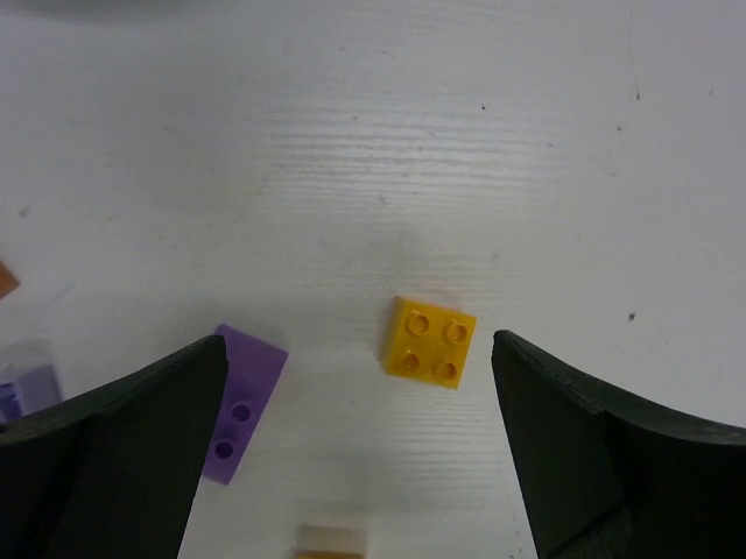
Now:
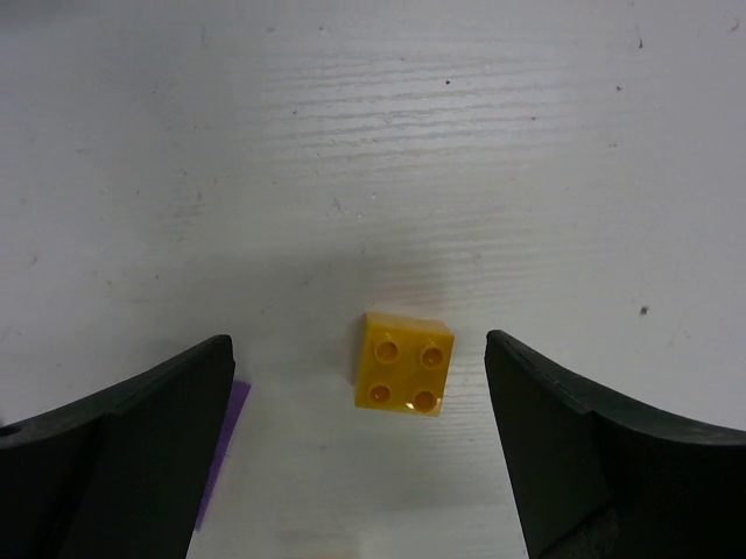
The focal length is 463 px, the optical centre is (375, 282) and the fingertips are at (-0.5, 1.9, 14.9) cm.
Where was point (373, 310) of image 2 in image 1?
[404, 293]
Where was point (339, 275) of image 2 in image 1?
[378, 260]
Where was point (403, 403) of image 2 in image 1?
[430, 372]
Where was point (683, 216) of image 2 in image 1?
[668, 239]
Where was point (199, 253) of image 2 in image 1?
[257, 228]
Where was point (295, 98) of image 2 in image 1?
[355, 106]
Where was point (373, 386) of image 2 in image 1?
[405, 354]
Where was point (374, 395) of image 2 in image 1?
[405, 363]
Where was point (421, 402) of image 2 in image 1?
[444, 372]
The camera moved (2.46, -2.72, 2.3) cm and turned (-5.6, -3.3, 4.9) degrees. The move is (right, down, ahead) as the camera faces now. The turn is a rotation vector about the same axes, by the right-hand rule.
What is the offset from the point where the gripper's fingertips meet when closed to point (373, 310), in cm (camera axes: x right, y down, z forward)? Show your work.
In image 1: (404, 293)
Lens distortion: small
Corrected for the turn = (404, 293) rotated by (5.6, 3.3, -4.9) degrees = (430, 244)
Parallax in y = 244 − 310 = -66 px
Pixels from centre = 244 − 282 = -38 px
Depth = (focal length × move down − pixels from centre × move ahead) ÷ parallax = (463 × (-2.72) − (-38) × 2.3) ÷ (-66) = (-1259.36 − (-87.4)) ÷ (-66) = -1171.96 ÷ (-66) = 17.8 cm
Right of the camera = (x − centre x) × depth ÷ focal length = (373 − 375) × 17.8 ÷ 463 = -0.1 cm
Down from the camera = (y − centre y) × depth ÷ focal length = (310 − 282) × 17.8 ÷ 463 = 1.1 cm
From the fingertips = (right, down, depth) − fingertips = (-0.1, 1.1, 17.8) − (-0.5, 1.9, 14.9) = (0.4, -0.8, 2.9) cm
Between the fingers? no
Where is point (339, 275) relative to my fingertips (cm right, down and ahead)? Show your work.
In image 1: (378, 260)
Lens distortion: small
Corrected for the turn = (378, 260) rotated by (5.6, 3.3, -4.9) degrees = (401, 213)
Parallax in x = 401 − 339 = 62 px
Pixels from centre = 401 − 375 = 26 px
Depth = (focal length × move right − pixels from centre × move ahead) ÷ parallax = (463 × 2.46 − 26 × 2.3) ÷ 62 = (1138.98 − 59.8) ÷ 62 = 1079.18 ÷ 62 = 17.4 cm
Right of the camera = (x − centre x) × depth ÷ focal length = (339 − 375) × 17.4 ÷ 463 = -1.4 cm
Down from the camera = (y − centre y) × depth ÷ focal length = (275 − 282) × 17.4 ÷ 463 = -0.3 cm
From the fingertips = (right, down, depth) − fingertips = (-1.4, -0.3, 17.4) − (-0.5, 1.9, 14.9) = (-0.9, -2.2, 2.5) cm
Between the fingers? no
